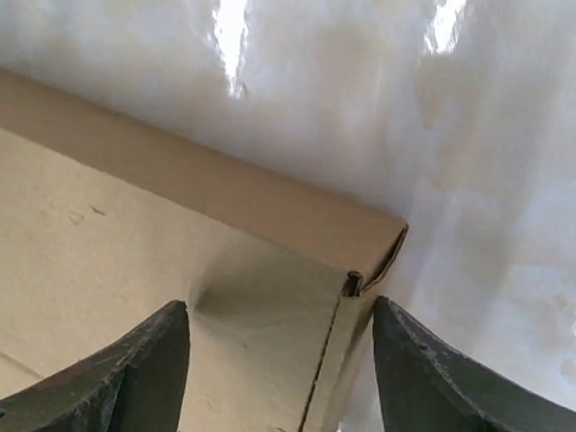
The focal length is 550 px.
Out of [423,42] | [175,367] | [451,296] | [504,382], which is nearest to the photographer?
[504,382]

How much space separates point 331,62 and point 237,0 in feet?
0.118

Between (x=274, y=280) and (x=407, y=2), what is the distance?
0.086 metres

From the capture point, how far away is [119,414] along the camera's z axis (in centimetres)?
8.4

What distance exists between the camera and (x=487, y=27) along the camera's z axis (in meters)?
0.147

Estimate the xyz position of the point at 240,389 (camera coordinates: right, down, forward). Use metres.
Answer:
(-0.013, 0.049, 0.154)

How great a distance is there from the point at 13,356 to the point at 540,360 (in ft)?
0.600

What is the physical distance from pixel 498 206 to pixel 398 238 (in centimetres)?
3.1

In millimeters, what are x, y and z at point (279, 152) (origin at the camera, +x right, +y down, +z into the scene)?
(-3, -21, 185)

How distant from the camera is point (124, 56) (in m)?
0.198

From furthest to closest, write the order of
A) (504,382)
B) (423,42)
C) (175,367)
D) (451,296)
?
(451,296) > (423,42) > (175,367) > (504,382)

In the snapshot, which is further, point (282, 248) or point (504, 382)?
point (282, 248)

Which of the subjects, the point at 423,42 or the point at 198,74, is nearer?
the point at 423,42

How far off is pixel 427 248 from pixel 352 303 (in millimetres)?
54

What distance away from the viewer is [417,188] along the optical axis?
0.554 feet

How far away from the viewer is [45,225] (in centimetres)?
16.7

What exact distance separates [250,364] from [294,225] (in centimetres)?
4.0

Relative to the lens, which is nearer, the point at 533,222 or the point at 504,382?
the point at 504,382

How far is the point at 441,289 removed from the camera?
0.580ft

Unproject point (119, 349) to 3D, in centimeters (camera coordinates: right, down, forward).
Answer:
(-3.3, 2.6, 10.5)

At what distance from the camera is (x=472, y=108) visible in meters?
0.155

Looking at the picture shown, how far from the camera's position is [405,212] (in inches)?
6.82

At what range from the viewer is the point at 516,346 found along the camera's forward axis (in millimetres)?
172
